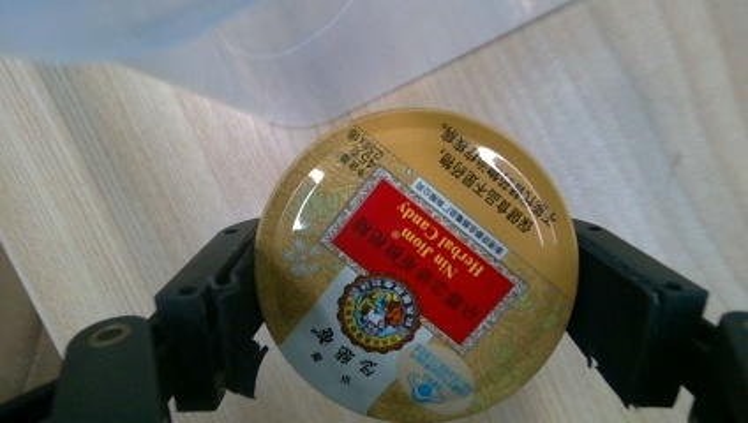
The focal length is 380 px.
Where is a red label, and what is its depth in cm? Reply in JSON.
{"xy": [390, 238], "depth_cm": 7.2}
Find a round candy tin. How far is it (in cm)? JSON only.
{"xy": [417, 242], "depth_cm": 7.2}
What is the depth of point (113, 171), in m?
0.132
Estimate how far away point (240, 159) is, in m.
0.129
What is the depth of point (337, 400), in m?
0.078
